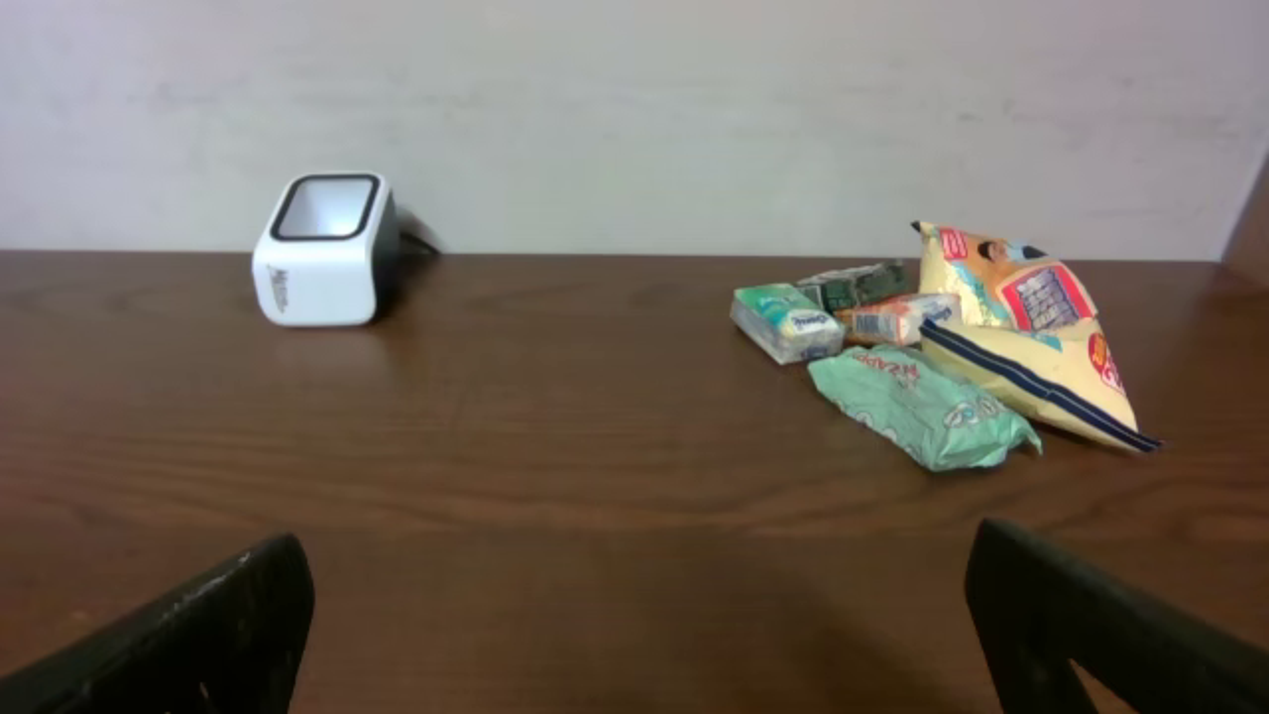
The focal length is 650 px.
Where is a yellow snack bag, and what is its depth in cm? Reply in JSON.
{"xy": [1045, 369], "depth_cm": 35.3}
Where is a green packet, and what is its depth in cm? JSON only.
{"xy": [919, 405], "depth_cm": 35.5}
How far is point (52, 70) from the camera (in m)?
0.546
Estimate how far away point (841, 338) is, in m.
0.445
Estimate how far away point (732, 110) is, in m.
0.550
